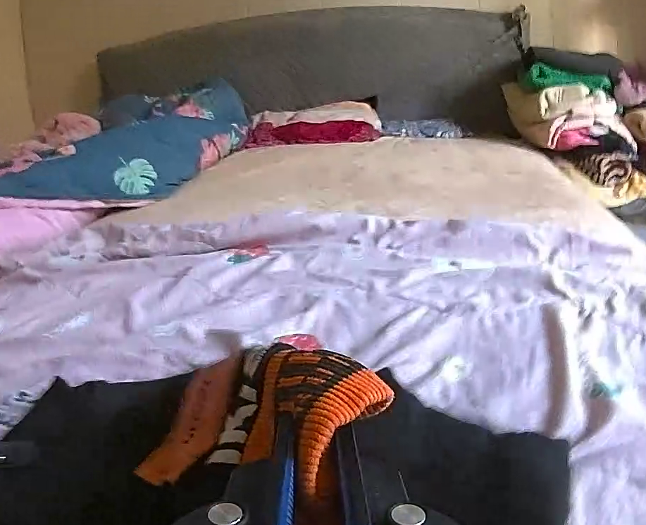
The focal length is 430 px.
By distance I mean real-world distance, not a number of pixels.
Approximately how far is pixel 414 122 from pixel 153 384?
1.649 metres

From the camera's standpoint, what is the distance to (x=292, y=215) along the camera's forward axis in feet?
2.045

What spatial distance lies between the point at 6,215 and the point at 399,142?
1242 mm

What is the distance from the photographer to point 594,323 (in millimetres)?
398

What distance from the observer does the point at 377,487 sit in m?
0.079

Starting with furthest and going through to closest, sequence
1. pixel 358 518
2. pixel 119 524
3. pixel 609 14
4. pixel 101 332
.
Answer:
pixel 609 14 > pixel 101 332 > pixel 119 524 > pixel 358 518

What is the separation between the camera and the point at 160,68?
1927mm

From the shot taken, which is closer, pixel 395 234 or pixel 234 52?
pixel 395 234

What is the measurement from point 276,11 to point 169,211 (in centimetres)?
154.0

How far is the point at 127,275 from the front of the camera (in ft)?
1.798

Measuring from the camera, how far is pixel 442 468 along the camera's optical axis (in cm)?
24.1

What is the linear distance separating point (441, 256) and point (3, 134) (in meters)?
2.730

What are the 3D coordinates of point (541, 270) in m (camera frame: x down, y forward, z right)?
(0.003, 0.498, 0.275)

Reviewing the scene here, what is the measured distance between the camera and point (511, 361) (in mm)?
348

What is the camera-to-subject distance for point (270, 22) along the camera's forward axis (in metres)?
1.833

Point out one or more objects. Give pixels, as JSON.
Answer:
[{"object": "orange ribbed cuff", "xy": [319, 397]}]

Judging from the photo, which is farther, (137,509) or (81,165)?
(81,165)

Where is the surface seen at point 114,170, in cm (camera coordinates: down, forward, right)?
(-23.3, 93.1, -49.0)
